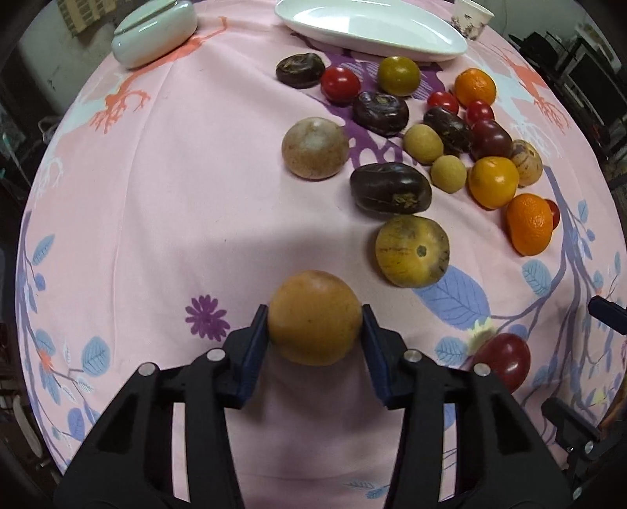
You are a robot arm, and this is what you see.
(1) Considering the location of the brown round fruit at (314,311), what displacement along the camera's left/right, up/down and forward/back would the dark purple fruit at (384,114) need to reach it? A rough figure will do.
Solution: Left 2 inches, down 5 inches and back 2 inches
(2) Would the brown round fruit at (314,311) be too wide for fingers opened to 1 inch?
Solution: Yes
